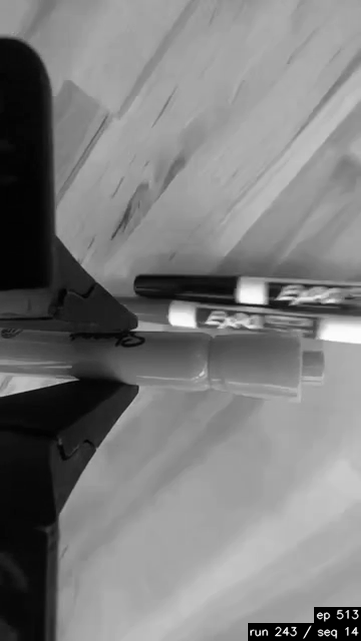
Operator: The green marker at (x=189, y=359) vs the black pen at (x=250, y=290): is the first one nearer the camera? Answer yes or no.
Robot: Yes
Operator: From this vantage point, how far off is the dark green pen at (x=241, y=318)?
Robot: Approx. 12.7 centimeters
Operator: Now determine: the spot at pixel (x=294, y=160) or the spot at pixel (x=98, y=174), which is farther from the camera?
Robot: The spot at pixel (x=98, y=174)
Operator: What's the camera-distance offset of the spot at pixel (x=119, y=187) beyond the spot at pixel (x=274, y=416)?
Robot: Approx. 2.7 centimeters
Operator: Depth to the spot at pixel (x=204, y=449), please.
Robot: Approx. 14.2 centimeters
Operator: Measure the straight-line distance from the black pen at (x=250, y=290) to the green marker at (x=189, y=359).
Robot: Approx. 5.3 centimeters
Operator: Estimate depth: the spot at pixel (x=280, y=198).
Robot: Approx. 13.4 centimeters
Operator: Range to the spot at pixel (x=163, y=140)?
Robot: Approx. 15.2 centimeters
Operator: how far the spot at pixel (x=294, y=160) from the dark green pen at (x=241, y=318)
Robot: Approx. 6.9 centimeters
